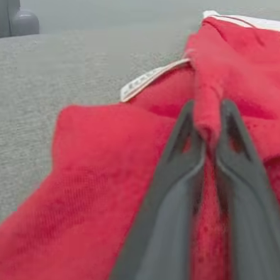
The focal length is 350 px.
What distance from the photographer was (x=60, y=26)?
0.611 m

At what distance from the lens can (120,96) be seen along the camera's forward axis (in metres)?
0.255

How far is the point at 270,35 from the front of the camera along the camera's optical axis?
11.68 inches

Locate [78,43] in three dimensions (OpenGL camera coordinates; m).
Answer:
(-0.054, 0.085, -0.308)

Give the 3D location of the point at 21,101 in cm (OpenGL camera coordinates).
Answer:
(-7.7, 2.6, -24.0)

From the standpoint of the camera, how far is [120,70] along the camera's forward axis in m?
0.281

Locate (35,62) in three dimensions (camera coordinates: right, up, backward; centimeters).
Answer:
(-8.0, 6.0, -27.6)

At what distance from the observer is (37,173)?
0.659ft

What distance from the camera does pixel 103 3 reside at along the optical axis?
24.03 inches

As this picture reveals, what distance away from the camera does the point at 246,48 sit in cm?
28.5

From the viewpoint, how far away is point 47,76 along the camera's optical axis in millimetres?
263

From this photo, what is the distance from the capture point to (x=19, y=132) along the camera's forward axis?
220mm
